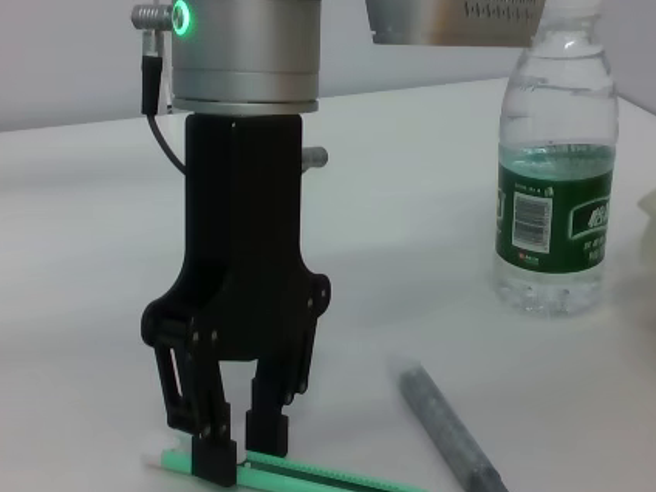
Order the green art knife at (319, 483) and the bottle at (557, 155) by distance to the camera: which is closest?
The green art knife.

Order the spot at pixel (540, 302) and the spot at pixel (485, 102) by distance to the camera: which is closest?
The spot at pixel (540, 302).

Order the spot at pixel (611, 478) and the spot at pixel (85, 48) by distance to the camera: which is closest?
The spot at pixel (611, 478).

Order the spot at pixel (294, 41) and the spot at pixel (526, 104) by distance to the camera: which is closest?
The spot at pixel (294, 41).

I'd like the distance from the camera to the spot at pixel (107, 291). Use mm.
About 564 millimetres.

